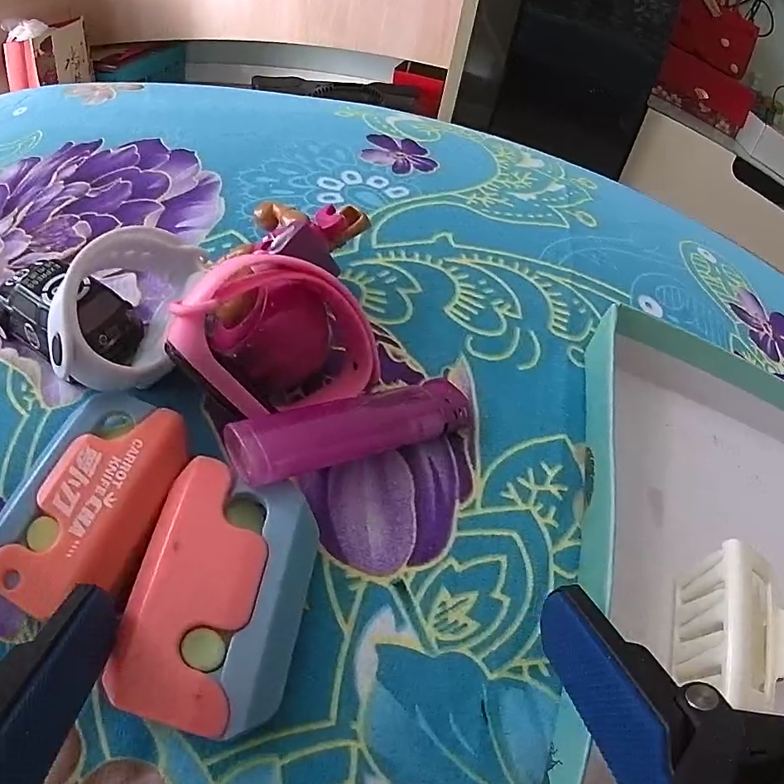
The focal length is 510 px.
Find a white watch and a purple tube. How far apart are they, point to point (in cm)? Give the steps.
White watch: pixel (145, 250), depth ≈ 15.0 cm
Purple tube: pixel (269, 448), depth ≈ 13.1 cm
Gap across the image ≈ 7.8 cm
Depth gap = 15.0 - 13.1 = 1.9 cm
Distance = √(gap across the image² + depth gap²) = √(7.8² + 1.9²) = 8.0 cm
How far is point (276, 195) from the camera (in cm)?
22.5
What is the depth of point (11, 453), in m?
0.145
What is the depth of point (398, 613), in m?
0.133
